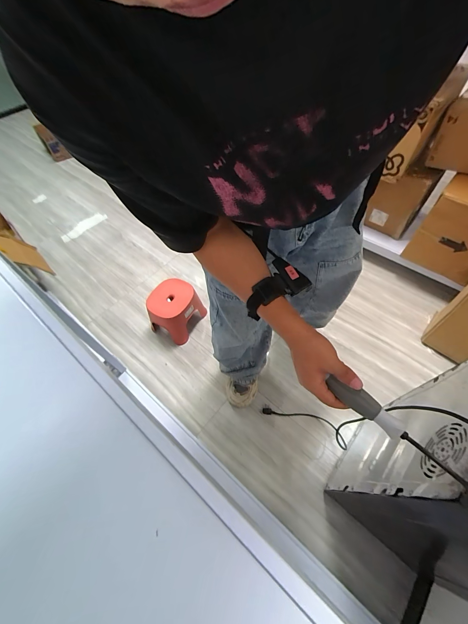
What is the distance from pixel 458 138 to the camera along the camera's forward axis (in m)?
1.008

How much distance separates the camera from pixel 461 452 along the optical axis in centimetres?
38.4

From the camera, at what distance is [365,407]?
13.53 inches

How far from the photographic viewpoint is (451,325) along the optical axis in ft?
3.472

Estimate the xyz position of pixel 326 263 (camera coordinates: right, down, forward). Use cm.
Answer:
(24.6, -12.8, 69.2)

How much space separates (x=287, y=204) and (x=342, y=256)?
40.0cm

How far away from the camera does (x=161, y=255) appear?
1548mm

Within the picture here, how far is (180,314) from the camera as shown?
3.710ft

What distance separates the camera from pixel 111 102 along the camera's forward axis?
0.215 m

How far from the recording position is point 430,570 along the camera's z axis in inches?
28.66

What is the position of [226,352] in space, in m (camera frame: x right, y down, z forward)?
(-0.025, 0.140, 0.906)

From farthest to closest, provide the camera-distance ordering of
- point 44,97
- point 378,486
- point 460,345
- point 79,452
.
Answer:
point 460,345 → point 378,486 → point 79,452 → point 44,97

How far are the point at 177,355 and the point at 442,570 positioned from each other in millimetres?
1082

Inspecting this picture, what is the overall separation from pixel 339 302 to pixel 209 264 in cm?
54.9

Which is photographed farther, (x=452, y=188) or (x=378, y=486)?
(x=452, y=188)

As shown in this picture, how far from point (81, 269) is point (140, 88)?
156.7cm

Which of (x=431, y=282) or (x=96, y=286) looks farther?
(x=96, y=286)

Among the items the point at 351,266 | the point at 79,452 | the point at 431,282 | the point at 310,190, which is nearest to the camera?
the point at 310,190

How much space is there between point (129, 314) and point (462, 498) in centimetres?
133.5

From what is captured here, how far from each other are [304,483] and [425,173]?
4.352 feet

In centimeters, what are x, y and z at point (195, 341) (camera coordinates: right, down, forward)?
(-19.0, 14.5, 127.3)

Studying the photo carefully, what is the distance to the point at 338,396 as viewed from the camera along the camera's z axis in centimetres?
35.8

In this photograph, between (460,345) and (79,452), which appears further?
(460,345)
